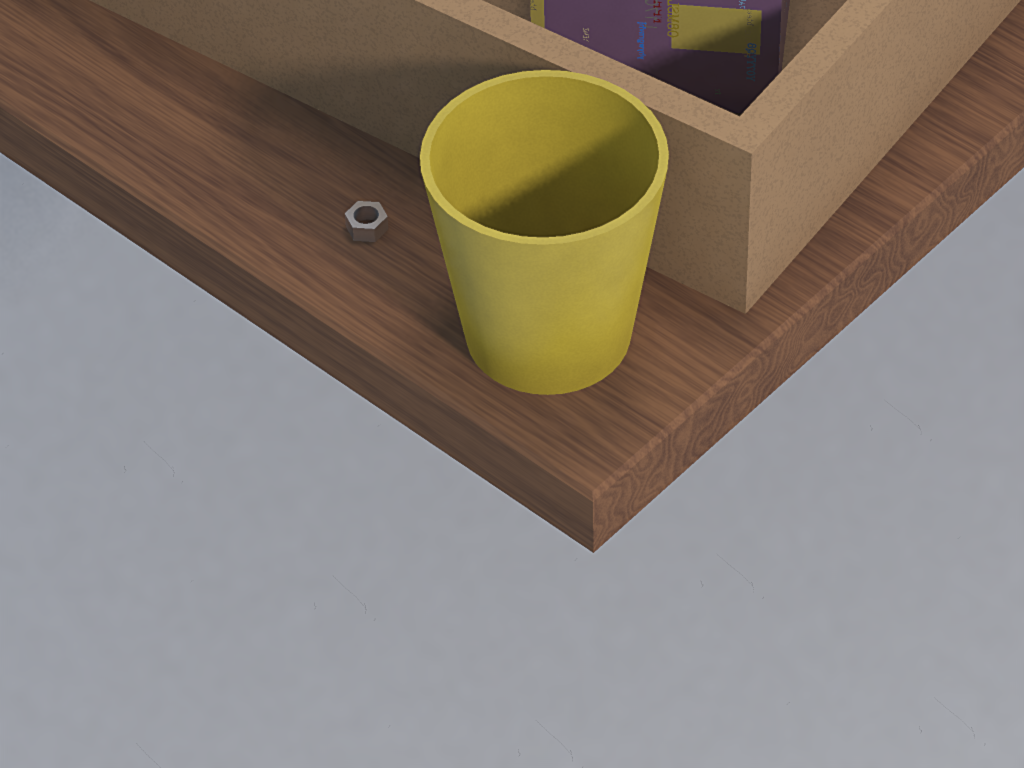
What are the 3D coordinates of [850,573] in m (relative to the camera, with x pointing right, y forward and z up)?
(0.196, 1.994, -0.110)

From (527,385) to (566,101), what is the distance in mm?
94

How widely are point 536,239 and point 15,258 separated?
1.159 metres

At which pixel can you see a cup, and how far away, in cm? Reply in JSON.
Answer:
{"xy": [543, 186], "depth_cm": 114.3}

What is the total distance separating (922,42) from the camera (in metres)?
1.189

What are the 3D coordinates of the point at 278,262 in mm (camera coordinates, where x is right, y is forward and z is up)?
(-80, 1177, 41)

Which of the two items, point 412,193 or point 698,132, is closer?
point 698,132

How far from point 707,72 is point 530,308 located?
15.2cm

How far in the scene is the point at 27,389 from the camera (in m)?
2.105

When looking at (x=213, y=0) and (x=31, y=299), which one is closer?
(x=213, y=0)

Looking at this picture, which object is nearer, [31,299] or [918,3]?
[918,3]

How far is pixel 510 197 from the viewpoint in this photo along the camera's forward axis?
114.3 centimetres

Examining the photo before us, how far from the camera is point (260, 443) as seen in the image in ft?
6.795

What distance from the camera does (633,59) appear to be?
120.3 centimetres

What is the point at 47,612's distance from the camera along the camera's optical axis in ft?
6.526

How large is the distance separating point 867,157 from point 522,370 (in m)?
0.155

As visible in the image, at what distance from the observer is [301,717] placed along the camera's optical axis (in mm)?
1935

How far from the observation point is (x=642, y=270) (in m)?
1.110
